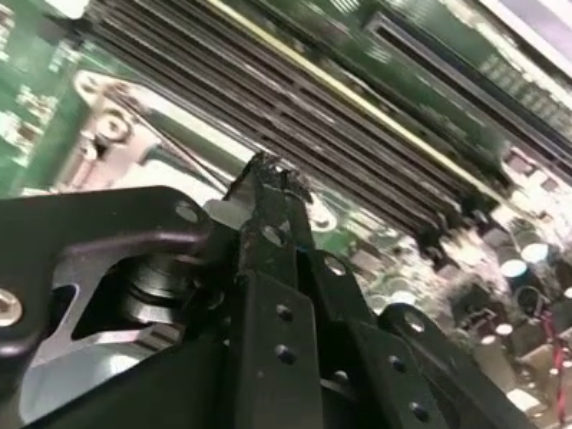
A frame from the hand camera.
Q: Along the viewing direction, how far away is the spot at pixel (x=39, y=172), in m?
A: Approximately 0.199 meters.
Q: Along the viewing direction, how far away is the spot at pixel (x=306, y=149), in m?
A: Approximately 0.190 meters.
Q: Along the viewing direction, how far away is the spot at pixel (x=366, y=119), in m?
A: Approximately 0.180 meters.
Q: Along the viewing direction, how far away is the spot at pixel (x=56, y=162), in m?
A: Approximately 0.196 meters.
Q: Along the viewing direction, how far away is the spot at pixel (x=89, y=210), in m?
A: Approximately 0.093 meters.
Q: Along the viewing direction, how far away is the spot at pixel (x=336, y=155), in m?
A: Approximately 0.191 meters.
